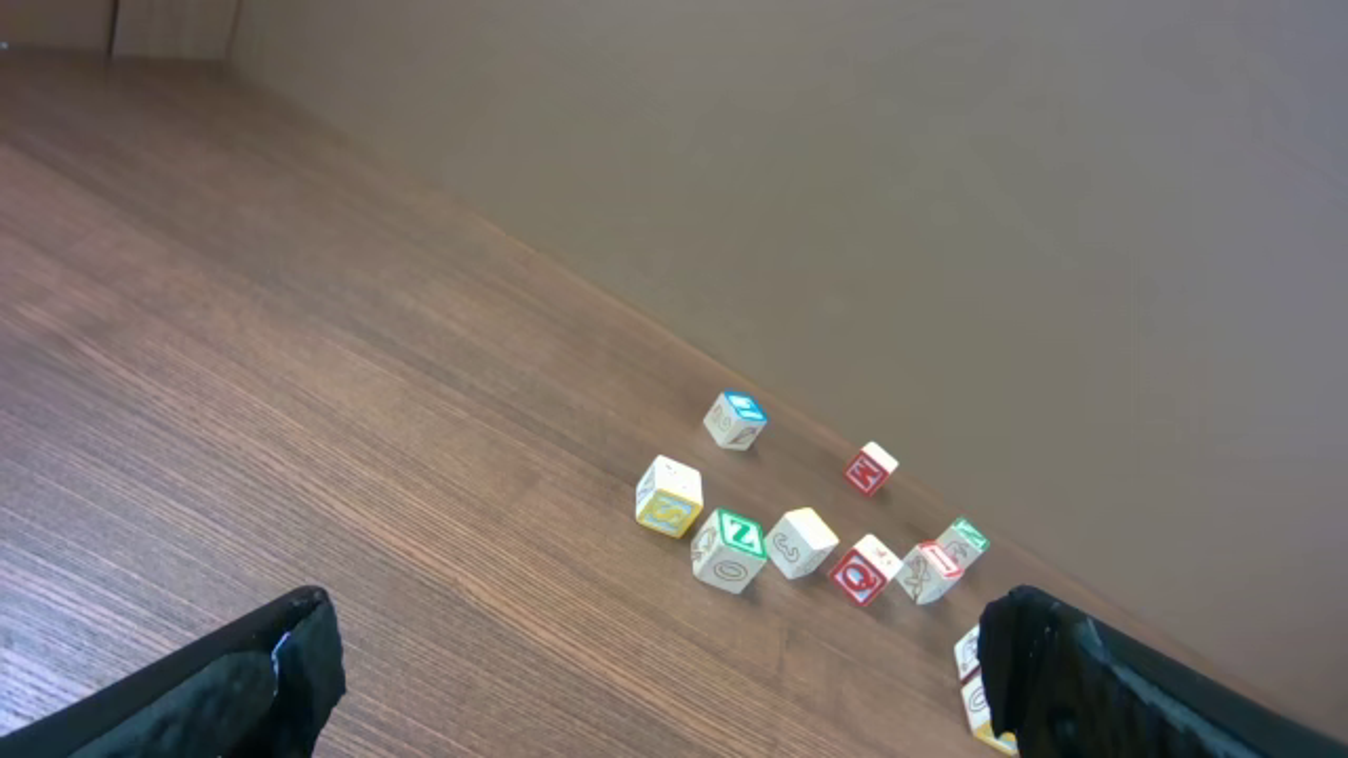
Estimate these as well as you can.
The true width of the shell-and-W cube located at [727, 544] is 4.1 cm.
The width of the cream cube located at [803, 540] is 4.0 cm.
